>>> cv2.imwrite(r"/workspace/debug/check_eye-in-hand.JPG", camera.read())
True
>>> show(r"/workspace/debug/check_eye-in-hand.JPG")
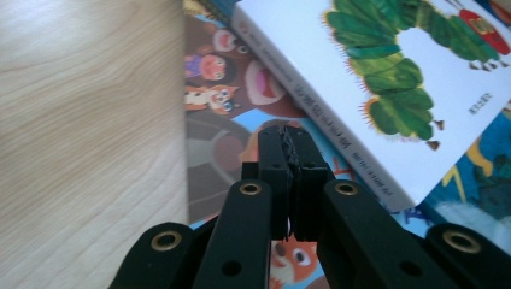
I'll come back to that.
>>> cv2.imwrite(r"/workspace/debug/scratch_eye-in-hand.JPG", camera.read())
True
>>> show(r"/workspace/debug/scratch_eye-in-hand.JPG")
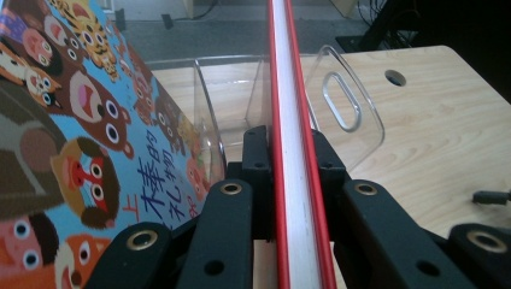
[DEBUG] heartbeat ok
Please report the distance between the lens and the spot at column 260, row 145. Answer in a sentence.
The depth is 9.7 cm.

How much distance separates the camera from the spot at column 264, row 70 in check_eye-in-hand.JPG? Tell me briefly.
15.1 cm, roughly.

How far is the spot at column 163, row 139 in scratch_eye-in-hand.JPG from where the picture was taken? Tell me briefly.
Around 22.8 cm.

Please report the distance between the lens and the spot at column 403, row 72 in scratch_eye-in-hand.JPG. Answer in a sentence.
It's about 57.1 cm away.

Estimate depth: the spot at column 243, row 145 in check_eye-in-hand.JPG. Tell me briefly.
Somewhere near 12.9 cm.

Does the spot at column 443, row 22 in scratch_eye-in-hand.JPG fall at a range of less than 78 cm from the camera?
No

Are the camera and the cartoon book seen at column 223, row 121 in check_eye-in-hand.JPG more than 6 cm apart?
Yes

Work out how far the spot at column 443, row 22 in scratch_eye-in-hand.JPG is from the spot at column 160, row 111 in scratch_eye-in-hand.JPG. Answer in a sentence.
I get 158.1 cm.

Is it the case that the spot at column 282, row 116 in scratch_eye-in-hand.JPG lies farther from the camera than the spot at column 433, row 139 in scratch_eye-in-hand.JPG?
No

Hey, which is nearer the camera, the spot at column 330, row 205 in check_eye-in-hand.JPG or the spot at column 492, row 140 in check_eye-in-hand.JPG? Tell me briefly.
Looks like the spot at column 330, row 205 in check_eye-in-hand.JPG.

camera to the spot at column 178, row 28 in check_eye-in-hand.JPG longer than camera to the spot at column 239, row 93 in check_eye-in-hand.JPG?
Yes

